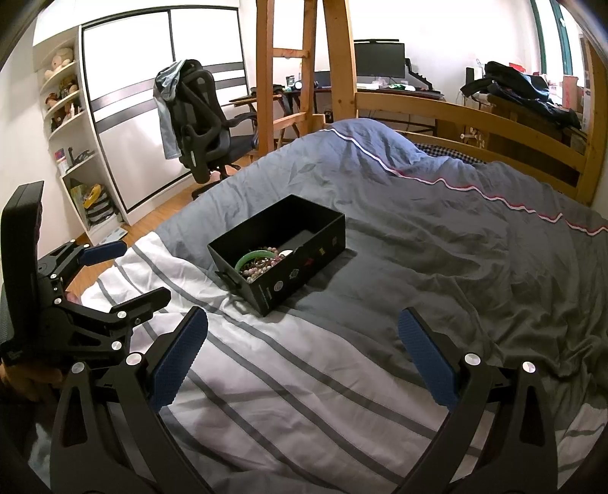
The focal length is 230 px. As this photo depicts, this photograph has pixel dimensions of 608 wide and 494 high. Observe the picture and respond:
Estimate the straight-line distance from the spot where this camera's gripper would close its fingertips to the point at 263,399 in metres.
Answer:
0.132

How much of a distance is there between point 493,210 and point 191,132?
4.945 ft

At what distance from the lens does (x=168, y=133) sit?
43.89 inches

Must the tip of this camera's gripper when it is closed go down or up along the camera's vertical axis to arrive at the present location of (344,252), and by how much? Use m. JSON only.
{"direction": "up", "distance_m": 0.027}

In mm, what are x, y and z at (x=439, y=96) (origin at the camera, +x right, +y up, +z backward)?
(950, 1049, -1196)

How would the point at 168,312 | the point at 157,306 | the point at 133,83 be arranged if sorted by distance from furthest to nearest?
the point at 133,83 > the point at 168,312 > the point at 157,306

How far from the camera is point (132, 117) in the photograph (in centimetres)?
133.0

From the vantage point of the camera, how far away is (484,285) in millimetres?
257

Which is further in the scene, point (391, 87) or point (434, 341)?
point (391, 87)

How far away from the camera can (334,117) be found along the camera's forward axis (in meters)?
0.840

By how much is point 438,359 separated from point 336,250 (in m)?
0.286

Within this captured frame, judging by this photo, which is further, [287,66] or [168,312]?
[287,66]

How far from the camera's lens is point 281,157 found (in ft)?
1.689

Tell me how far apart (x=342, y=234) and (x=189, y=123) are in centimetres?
135.2

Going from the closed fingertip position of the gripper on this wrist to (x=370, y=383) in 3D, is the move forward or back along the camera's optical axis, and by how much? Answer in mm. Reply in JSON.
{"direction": "forward", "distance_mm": 63}

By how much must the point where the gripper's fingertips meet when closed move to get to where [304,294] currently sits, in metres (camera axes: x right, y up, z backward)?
(-0.002, -0.027, -0.176)

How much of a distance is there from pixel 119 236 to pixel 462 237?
2.131m

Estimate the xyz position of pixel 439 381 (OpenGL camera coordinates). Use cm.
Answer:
(5.0, -5.0, -6.6)

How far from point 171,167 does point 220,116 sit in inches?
37.90

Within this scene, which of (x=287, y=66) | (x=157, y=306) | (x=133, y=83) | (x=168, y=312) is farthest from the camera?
(x=287, y=66)

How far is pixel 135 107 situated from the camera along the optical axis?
51.72 inches

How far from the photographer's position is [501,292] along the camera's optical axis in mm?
241

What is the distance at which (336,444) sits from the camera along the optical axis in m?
0.149

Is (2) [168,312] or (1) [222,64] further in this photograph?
(1) [222,64]

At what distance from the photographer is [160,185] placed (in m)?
1.801

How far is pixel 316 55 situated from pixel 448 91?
121.0cm

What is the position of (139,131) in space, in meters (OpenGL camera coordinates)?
(-1.389, 0.959, -1.436)
